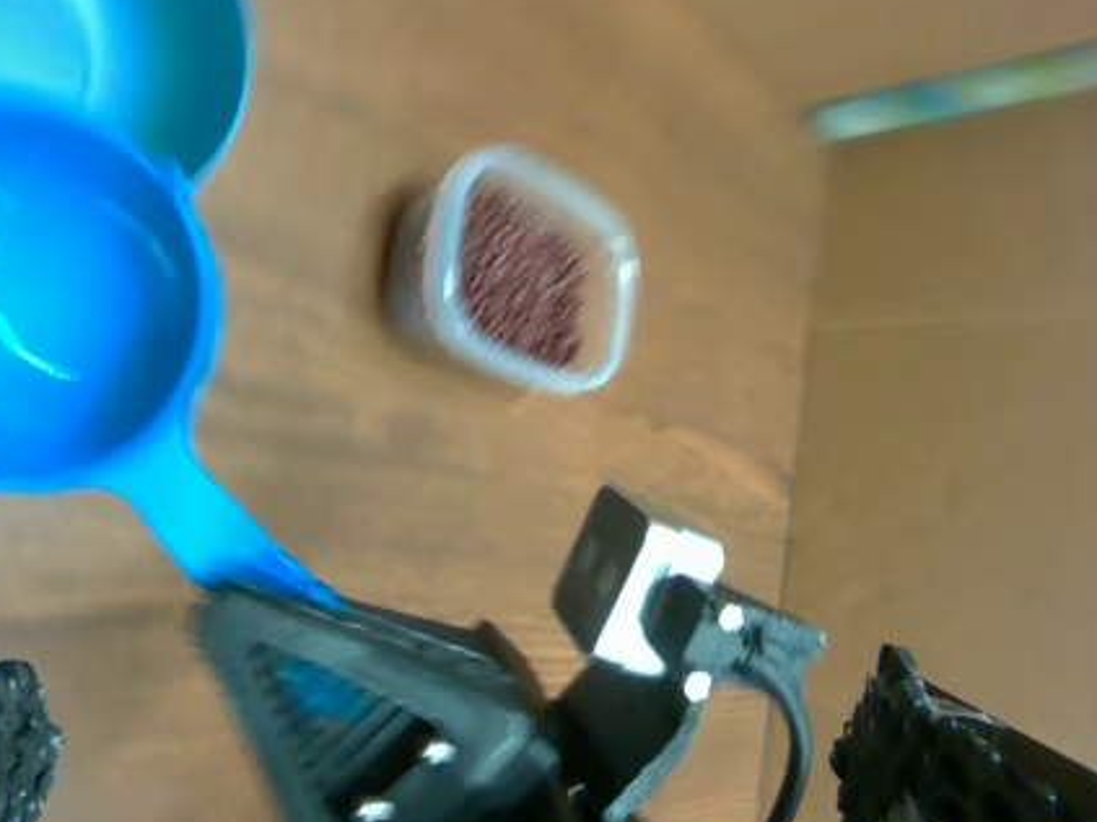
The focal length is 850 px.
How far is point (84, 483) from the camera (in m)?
0.19
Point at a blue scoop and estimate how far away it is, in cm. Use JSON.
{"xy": [6, 286], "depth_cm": 20.5}
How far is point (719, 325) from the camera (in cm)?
77.4
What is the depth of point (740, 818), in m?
0.80
